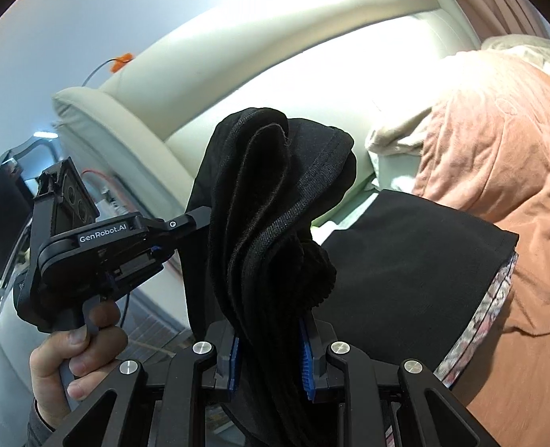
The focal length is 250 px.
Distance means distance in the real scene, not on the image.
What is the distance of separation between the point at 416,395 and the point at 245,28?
78.3 cm

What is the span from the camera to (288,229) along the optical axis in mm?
80

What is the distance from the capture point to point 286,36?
587mm

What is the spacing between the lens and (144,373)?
64 mm

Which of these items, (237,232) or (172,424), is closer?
(172,424)

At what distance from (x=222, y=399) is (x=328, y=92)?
71.6 cm

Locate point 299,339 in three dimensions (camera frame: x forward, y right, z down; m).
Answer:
(0.088, 0.009, 0.043)

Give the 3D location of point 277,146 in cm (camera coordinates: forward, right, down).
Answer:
(8.8, 0.1, -2.7)

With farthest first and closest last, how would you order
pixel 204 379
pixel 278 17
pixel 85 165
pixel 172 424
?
pixel 278 17 → pixel 85 165 → pixel 204 379 → pixel 172 424

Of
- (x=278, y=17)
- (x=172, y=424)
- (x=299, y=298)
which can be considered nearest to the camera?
(x=172, y=424)

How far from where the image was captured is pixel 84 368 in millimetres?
106

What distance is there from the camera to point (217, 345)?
80mm

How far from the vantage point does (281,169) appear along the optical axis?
0.289ft

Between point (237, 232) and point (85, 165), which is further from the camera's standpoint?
point (85, 165)

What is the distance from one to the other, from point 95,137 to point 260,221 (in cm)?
49.7

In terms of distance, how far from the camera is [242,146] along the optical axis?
8.5 centimetres

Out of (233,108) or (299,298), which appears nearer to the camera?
(299,298)

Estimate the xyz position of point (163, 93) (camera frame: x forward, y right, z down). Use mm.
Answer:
(517, -265, -315)

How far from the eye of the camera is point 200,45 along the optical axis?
1.729 feet

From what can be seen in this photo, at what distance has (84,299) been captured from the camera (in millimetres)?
133

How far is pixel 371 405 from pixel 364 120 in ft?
2.382

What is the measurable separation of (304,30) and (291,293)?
78.9cm

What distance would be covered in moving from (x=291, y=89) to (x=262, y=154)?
2.010 feet
